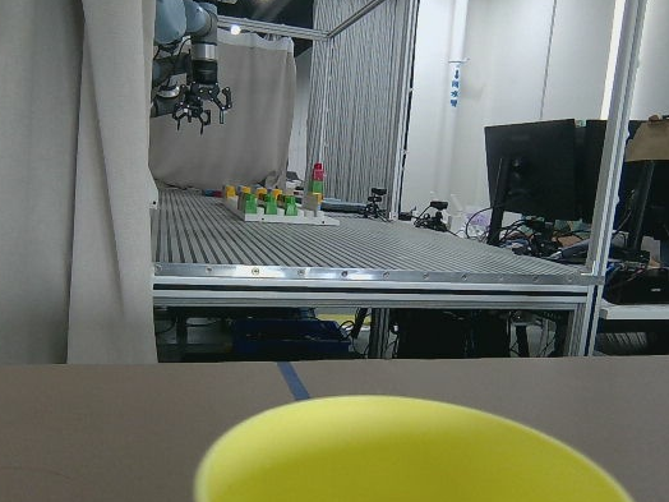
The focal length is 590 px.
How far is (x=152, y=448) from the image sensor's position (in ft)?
0.94

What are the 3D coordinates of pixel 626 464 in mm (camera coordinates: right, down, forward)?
(154, 112, 305)

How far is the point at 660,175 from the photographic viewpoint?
1.60m

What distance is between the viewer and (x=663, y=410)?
0.39 m

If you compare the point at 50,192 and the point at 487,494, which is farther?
the point at 50,192

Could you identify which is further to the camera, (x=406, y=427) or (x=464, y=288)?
(x=464, y=288)

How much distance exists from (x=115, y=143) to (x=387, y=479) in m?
0.80

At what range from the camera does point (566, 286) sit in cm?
119.6

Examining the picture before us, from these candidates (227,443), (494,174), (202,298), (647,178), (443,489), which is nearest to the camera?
(227,443)

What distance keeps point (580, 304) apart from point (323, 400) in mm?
1188

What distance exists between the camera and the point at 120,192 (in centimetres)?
85.8

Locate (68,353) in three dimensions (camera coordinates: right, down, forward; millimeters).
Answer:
(-399, 153, 894)

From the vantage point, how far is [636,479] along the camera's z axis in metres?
0.29

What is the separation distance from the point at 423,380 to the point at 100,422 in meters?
0.21

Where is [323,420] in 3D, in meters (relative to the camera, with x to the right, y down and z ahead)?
(-0.003, 0.041, 0.142)

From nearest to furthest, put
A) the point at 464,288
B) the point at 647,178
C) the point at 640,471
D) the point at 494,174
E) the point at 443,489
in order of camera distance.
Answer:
the point at 443,489 → the point at 640,471 → the point at 464,288 → the point at 647,178 → the point at 494,174

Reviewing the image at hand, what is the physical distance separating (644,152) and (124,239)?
4.516 feet

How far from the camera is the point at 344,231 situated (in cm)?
172.7

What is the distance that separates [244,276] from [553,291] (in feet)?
2.06

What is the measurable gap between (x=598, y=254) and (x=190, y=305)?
0.81 m

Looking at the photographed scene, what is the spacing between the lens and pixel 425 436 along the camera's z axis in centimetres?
14.7

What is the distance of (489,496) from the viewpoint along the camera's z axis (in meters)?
0.13

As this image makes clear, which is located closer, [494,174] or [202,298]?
[202,298]
